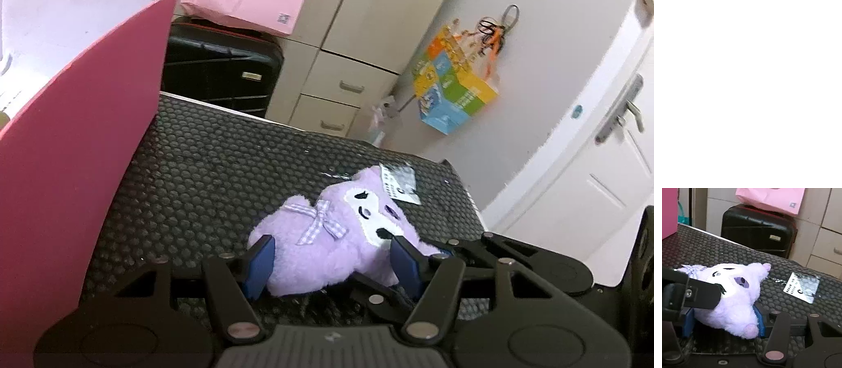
Work out how far the purple plush toy at <732, 293> is from the camera's viewpoint. Answer in a sentence.
The z-distance from the camera to the purple plush toy at <732, 293> is 0.130 m.
Tell me how far into the scene the surface at <716, 364> sits, measured from the camera. Answer in a sentence.
The photo places the surface at <716, 364> at a depth of 0.055 m.
Which has the larger depth value, the surface at <824, 197> or the surface at <834, 288>? Answer in a sentence.
For the surface at <824, 197> versus the surface at <834, 288>, the deeper object is the surface at <824, 197>.
